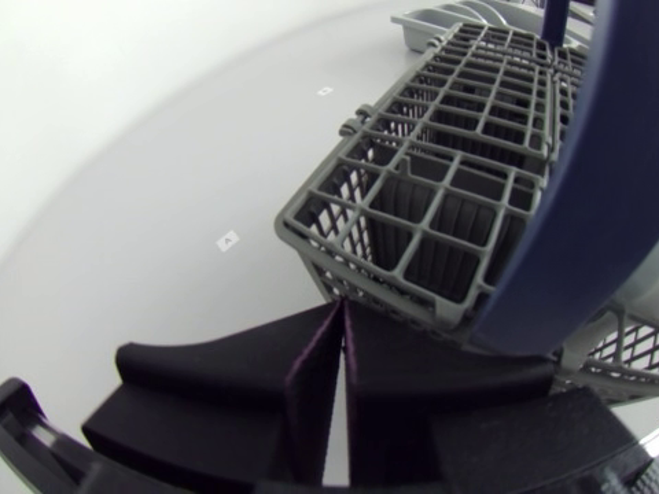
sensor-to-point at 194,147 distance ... 34.9 cm.
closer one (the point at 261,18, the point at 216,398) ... The point at 216,398.
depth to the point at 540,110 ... 10.5 cm.
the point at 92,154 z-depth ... 41.7 cm.
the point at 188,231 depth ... 27.0 cm.
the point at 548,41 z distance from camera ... 14.1 cm.
